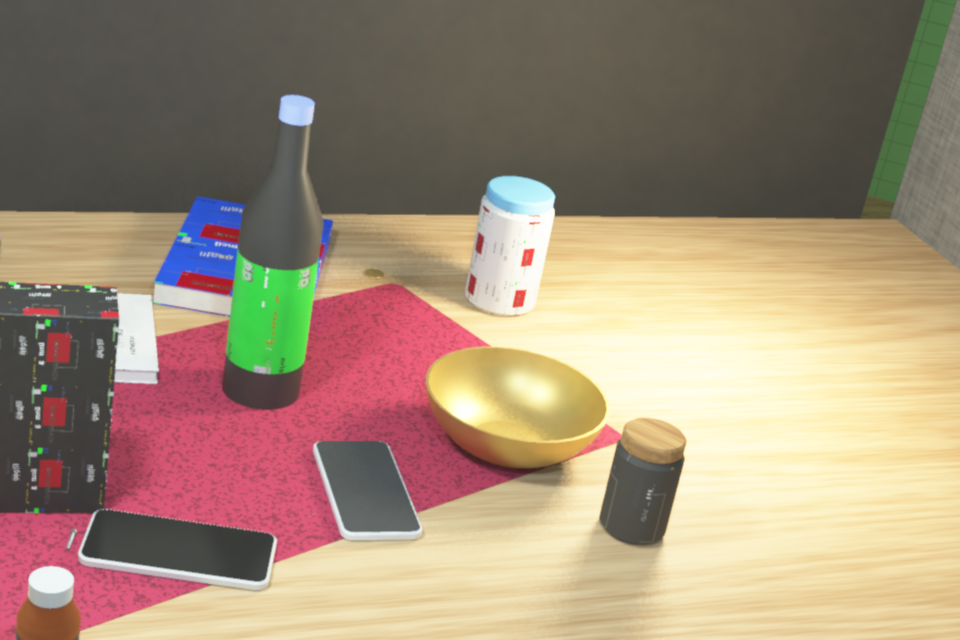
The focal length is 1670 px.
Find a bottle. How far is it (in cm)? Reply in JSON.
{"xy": [49, 607], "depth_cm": 114.6}
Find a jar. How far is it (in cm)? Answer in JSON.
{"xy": [643, 481], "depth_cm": 146.8}
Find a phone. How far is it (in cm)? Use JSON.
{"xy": [366, 491], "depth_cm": 149.1}
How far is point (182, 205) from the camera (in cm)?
207.5
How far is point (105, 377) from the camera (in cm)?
134.5
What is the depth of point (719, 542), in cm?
153.2
